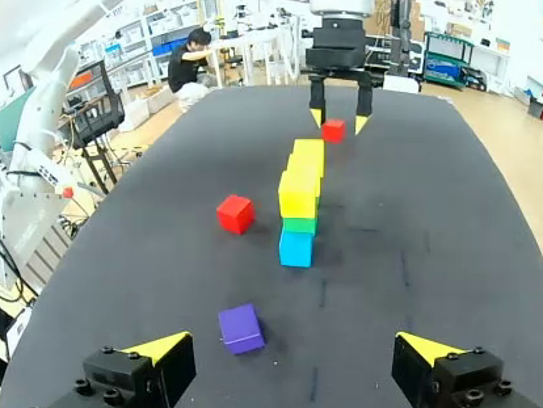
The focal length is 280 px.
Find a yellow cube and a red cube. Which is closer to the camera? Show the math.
Yellow cube: pixel (297, 190), depth ≈ 22.6 cm
Red cube: pixel (235, 213), depth ≈ 29.8 cm
Depths: 22.6 < 29.8
Answer: yellow cube
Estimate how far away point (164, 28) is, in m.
3.00
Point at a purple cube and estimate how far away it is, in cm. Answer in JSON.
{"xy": [238, 322], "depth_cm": 21.2}
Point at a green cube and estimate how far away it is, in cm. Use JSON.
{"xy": [304, 226], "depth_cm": 26.1}
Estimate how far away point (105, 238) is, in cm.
32.9
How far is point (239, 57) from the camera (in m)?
2.90
